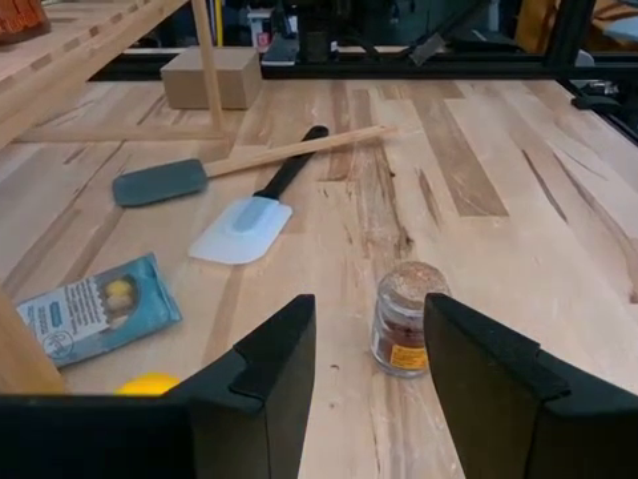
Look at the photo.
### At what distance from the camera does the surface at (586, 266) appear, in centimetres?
31.6

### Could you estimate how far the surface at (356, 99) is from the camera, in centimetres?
58.1

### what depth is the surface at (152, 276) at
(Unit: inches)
11.2

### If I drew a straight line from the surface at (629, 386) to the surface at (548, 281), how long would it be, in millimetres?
86

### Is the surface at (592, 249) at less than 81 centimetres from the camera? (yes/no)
yes

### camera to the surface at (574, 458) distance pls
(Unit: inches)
2.0

